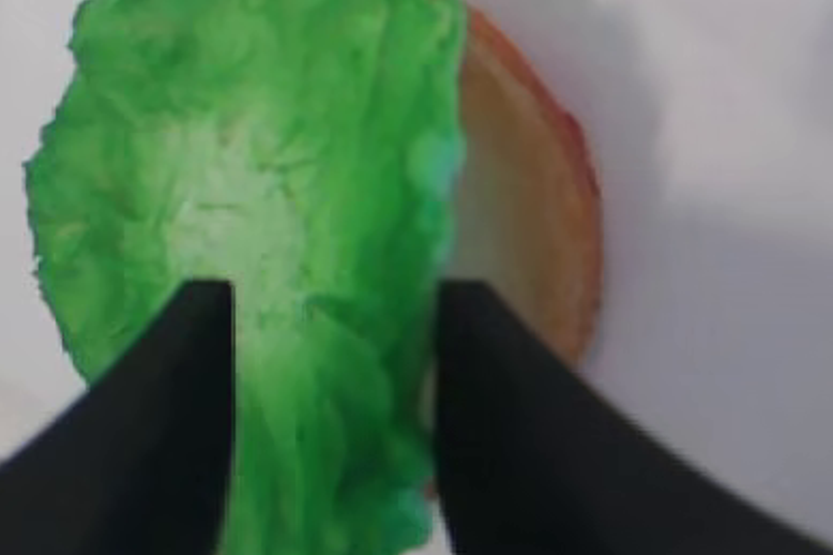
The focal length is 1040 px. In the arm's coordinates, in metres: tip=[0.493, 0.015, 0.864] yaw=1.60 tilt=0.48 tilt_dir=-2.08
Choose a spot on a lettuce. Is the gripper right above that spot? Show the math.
Lettuce: pixel (255, 129)
Spot straight below the gripper: (335, 346)
Gap right in the image ~ -0.015 m
Gap up in the image ~ 0.023 m
Image right, in the arm's axes = (cos(yaw), sin(yaw)) = (cos(1.60), sin(1.60)) = (-0.029, 1.000)
Image up, in the arm's axes = (-sin(yaw), cos(yaw)) = (-1.000, -0.029)
Move = gap right * image right + gap up * image up = -0.015 * (-0.029, 1.000) + 0.023 * (-1.000, -0.029) = (-0.023, -0.016) m
Goal = tip + move = (0.493, 0.015) + (-0.023, -0.016) = (0.470, -0.001) m
Distance to move = sqrt((-0.023)**2 + (-0.016)**2) = 0.028 m
Lined up (within 0.02 m)? 0.028 >= 0.02, so no
